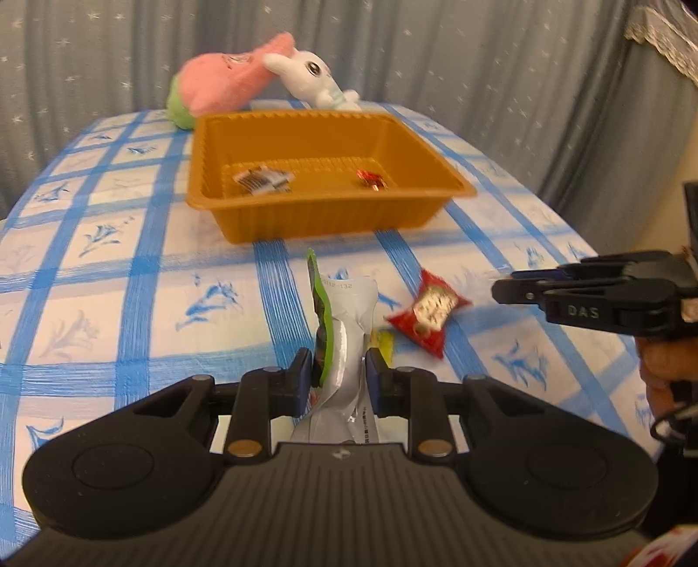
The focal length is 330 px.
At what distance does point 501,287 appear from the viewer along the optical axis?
233mm

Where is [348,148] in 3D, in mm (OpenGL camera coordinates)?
(12, 175, -423)

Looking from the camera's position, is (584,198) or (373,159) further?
(584,198)

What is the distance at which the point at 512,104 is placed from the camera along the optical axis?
3.020ft

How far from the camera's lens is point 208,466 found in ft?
0.170

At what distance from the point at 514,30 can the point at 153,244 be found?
1.164m

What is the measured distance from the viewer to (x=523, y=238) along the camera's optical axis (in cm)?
36.8

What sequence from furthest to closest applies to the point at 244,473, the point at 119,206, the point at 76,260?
1. the point at 119,206
2. the point at 76,260
3. the point at 244,473

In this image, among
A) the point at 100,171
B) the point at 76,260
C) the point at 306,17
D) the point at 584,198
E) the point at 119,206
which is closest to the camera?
the point at 76,260

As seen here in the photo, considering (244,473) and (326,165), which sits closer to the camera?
(244,473)

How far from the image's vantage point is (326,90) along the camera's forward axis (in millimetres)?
479

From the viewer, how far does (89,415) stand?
14.6 centimetres

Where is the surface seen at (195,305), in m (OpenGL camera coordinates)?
(-0.108, -0.022, -0.226)

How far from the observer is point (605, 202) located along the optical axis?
36.46 inches

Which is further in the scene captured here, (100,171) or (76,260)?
(100,171)

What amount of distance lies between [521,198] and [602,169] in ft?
3.020

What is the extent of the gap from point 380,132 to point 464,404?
0.409m

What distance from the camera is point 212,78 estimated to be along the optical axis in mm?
411

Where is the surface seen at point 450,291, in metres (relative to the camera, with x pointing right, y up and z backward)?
(0.083, -0.012, -0.234)

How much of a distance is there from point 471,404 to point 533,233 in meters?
0.388

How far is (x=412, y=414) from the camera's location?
2.94 inches

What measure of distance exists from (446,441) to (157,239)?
296 mm

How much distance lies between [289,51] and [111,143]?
0.340m
